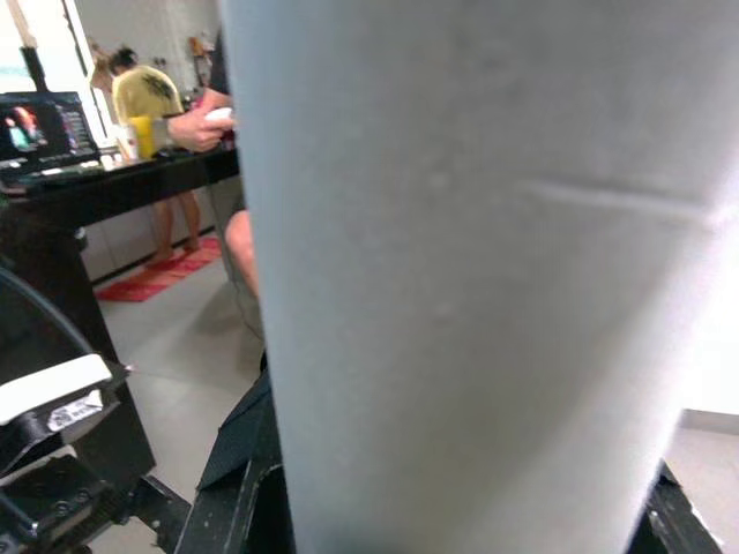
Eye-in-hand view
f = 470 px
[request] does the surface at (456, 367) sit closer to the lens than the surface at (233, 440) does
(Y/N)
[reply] Y
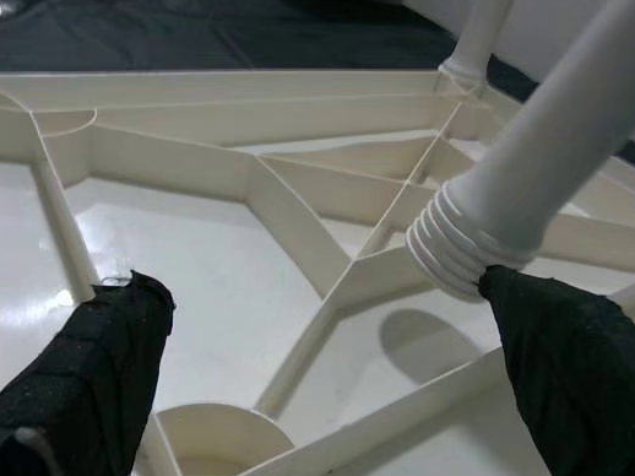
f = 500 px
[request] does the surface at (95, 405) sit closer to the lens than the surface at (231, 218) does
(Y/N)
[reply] Y
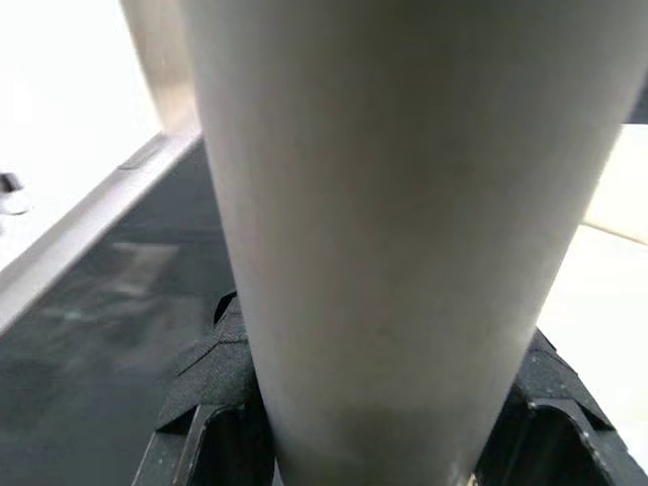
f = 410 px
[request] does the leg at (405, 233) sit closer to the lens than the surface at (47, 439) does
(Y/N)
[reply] Y
